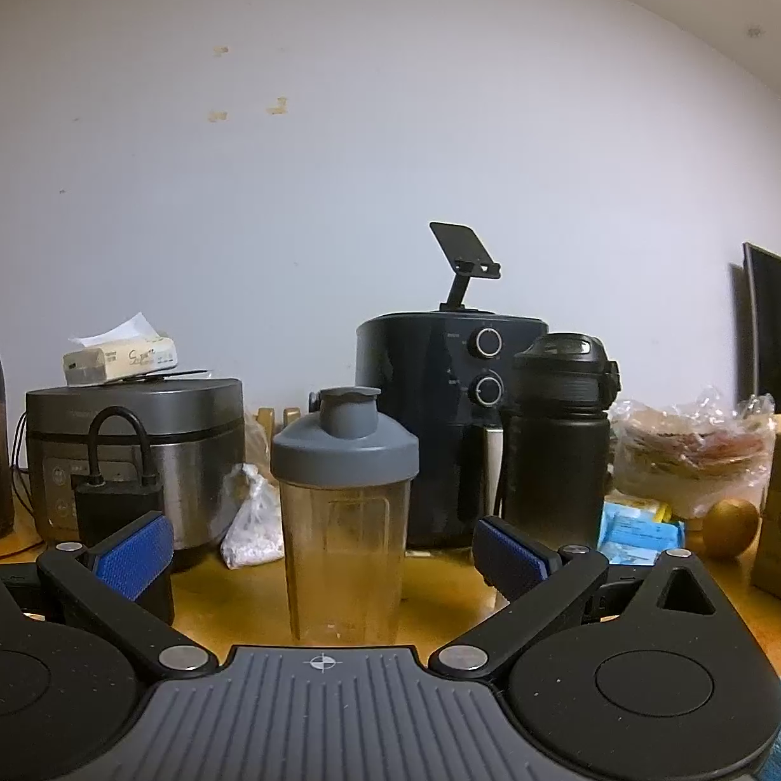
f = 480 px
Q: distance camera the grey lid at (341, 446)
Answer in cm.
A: Somewhere near 25.9 centimetres.
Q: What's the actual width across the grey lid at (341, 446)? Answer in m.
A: Just about 0.055 metres.
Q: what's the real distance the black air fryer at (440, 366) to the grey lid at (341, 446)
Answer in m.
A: Around 0.304 metres, point to point.
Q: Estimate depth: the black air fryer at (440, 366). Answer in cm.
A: Around 52.8 centimetres.
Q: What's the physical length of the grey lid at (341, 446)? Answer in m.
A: Somewhere around 0.086 metres.
